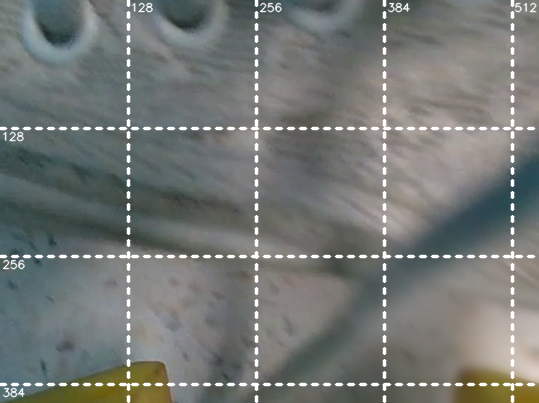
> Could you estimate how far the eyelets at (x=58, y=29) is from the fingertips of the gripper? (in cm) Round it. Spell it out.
Seven centimetres
